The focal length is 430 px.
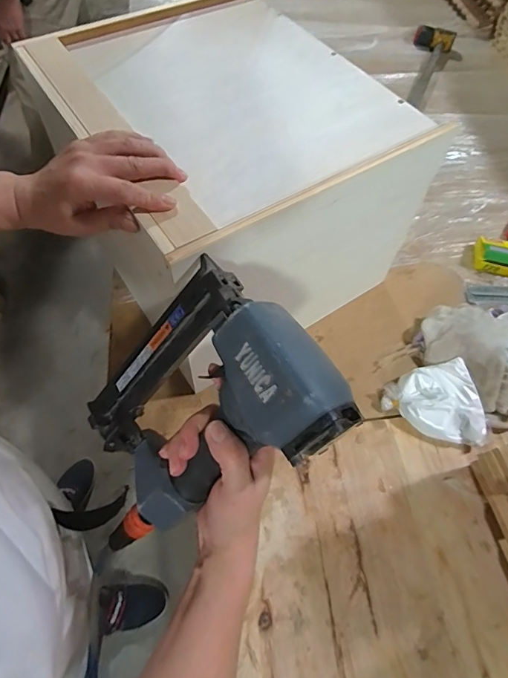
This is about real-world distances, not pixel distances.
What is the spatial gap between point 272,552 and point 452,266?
0.509 meters

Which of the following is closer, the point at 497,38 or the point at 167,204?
the point at 167,204

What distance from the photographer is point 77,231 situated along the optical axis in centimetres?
38.5

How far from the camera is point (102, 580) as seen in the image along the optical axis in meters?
1.175

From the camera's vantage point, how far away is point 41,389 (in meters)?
1.396

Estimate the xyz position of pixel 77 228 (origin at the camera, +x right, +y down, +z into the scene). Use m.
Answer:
(-0.157, -0.100, 0.379)

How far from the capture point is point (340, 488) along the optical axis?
527 millimetres

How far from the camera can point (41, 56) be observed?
479 mm

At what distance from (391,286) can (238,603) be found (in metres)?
0.496

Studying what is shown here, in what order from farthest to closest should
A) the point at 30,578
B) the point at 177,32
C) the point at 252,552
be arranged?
the point at 177,32 > the point at 252,552 > the point at 30,578

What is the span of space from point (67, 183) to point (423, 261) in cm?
55.9

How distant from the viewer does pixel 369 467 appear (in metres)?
0.541

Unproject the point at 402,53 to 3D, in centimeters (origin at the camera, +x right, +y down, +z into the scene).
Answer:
(36.1, -69.6, 100.2)

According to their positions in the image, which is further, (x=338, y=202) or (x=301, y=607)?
(x=301, y=607)

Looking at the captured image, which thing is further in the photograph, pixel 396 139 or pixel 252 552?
pixel 396 139

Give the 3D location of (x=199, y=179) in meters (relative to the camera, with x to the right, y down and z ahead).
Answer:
(-0.053, -0.156, 0.409)

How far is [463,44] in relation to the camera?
1040mm

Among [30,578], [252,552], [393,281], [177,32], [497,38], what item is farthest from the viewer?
[497,38]

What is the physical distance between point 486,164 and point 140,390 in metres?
0.804

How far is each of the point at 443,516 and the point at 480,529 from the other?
0.039 meters

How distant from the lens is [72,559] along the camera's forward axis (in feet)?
1.451

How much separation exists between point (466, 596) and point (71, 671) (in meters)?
0.401

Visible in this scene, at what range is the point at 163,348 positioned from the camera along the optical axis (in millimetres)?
373
